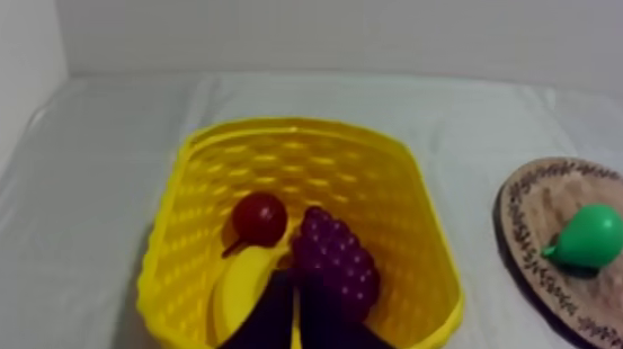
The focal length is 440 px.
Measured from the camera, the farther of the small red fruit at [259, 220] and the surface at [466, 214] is the surface at [466, 214].
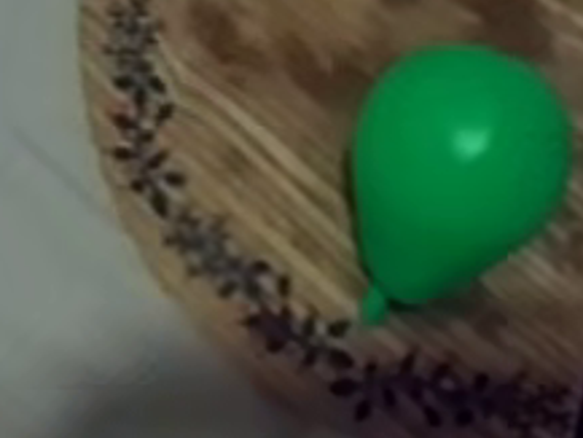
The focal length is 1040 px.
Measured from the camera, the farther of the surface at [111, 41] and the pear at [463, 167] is the surface at [111, 41].
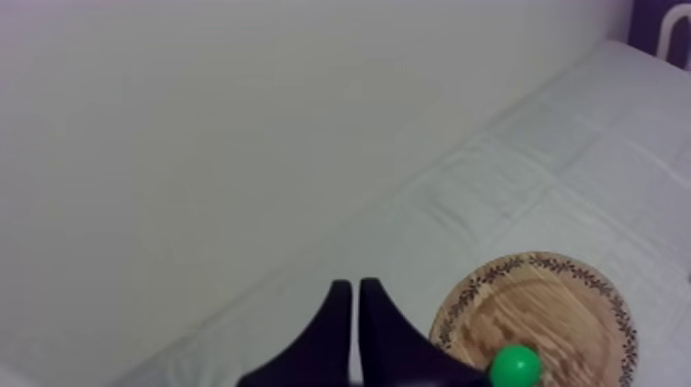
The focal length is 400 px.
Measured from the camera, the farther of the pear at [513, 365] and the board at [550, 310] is the board.
